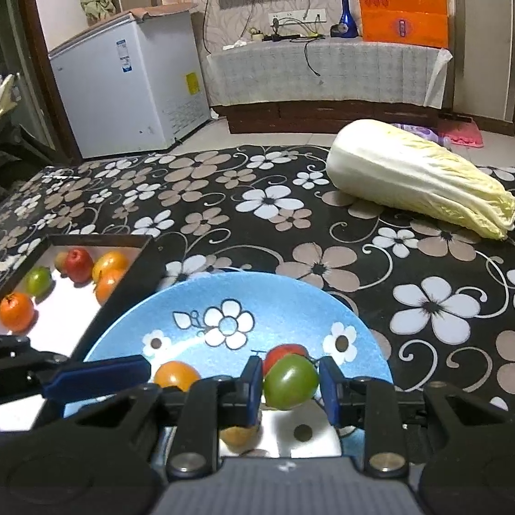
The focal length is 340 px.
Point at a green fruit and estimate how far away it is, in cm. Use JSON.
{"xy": [290, 381], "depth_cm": 13.2}
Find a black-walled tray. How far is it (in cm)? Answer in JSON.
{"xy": [146, 269], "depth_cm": 28.3}
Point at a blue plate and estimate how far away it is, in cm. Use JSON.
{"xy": [283, 292], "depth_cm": 23.9}
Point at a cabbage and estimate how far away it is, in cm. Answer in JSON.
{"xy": [421, 179], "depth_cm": 29.4}
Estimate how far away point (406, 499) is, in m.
0.046
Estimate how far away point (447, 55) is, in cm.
114.6
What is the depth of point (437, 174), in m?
0.287
